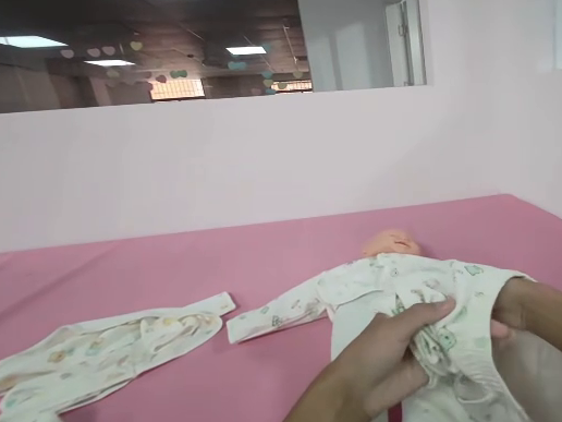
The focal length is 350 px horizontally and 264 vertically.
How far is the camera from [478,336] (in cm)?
26.3

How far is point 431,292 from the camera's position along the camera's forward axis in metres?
0.303

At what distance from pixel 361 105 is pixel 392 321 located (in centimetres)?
85.4

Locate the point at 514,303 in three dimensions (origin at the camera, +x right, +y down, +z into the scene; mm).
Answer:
(207, 111, 296)

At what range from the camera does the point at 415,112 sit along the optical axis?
2.964 feet

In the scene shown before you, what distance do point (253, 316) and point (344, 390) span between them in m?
0.341

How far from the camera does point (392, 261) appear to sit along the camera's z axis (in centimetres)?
56.4

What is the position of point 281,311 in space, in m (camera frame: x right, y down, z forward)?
(0.012, 0.202, 0.622)

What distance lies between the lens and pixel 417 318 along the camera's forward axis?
28.0 centimetres

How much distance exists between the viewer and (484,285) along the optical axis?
0.962ft

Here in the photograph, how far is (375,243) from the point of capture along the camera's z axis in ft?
2.109

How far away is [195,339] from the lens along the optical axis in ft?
2.168

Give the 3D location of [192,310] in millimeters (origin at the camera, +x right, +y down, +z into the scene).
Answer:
(-134, 212, 712)

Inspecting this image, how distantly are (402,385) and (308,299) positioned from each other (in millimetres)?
320

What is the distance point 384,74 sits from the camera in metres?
1.975
